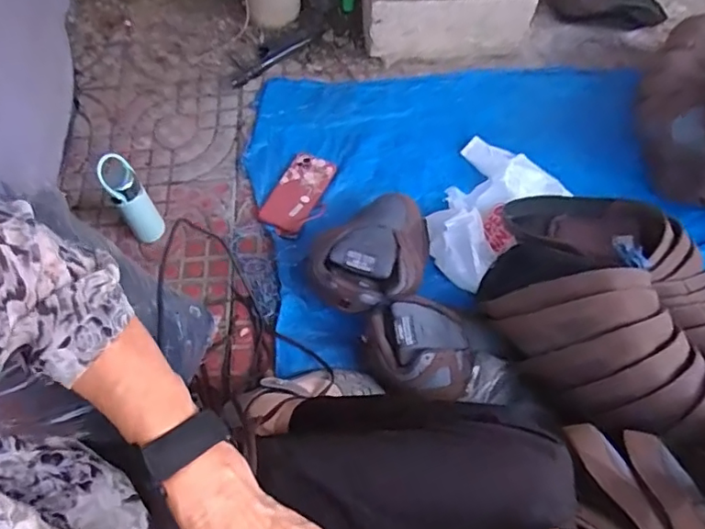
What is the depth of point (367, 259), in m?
0.779
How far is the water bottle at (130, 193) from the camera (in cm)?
90.0
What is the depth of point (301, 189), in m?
0.957
